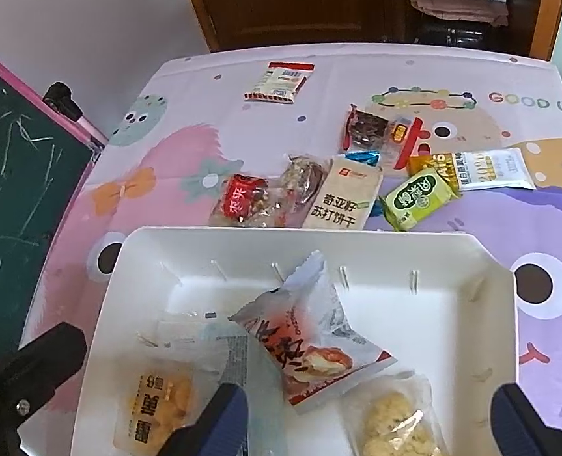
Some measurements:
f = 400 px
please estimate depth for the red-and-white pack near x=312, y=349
About 26 cm.

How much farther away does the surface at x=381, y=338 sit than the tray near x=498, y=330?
About 7 cm.

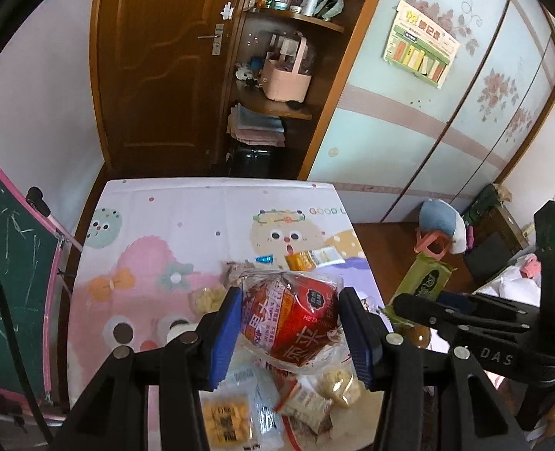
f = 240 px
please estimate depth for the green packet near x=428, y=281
About 15 cm.

